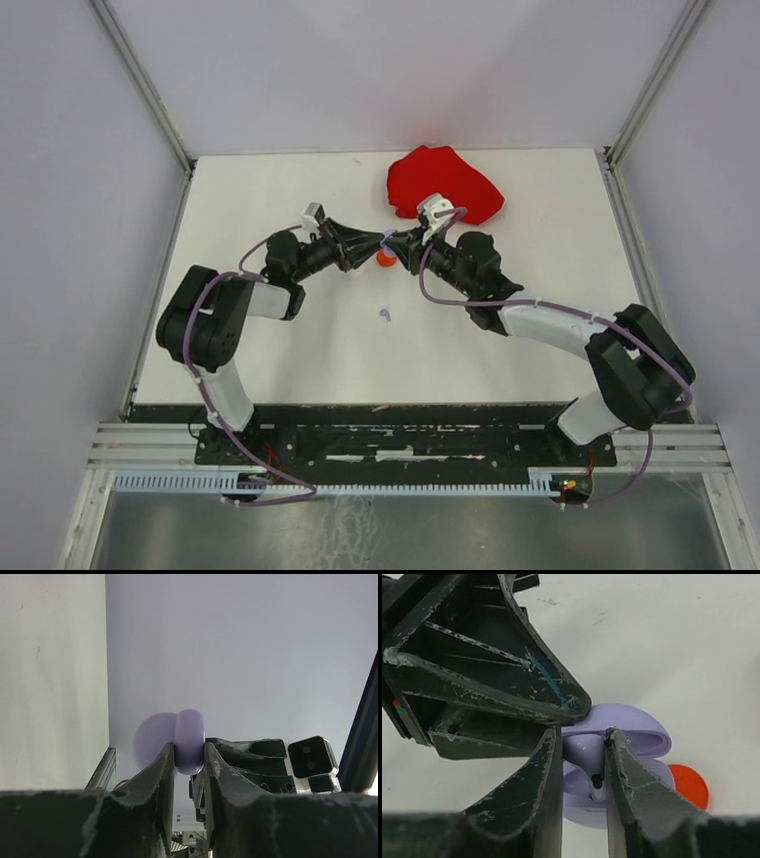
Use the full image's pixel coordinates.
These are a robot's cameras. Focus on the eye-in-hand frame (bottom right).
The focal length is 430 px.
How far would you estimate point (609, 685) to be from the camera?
418 millimetres

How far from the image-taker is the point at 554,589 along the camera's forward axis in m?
0.509

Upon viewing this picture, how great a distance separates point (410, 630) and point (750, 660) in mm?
345

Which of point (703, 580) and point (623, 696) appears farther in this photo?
point (703, 580)

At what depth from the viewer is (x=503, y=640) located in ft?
0.616

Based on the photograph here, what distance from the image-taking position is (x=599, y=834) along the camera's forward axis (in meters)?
0.337

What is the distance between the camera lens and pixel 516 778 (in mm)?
99

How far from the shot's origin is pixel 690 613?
18.10 inches

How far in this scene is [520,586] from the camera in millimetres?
284

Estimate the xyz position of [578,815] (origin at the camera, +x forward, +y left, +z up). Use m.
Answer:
(0.171, -0.003, -0.039)

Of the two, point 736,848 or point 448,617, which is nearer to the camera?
point 736,848

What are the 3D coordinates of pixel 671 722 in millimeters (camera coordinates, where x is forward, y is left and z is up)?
(385, -92, -6)

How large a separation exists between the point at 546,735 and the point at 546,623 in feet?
1.177

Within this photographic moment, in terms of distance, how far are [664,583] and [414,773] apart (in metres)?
0.344

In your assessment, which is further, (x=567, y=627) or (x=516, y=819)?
(x=567, y=627)

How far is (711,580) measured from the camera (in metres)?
0.486

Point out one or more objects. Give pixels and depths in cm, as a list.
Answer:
- red disc (690, 786): 32.9 cm
- case (621, 718): 15.8 cm
- lilac earbud (596, 758): 14.8 cm

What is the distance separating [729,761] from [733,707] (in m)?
0.058
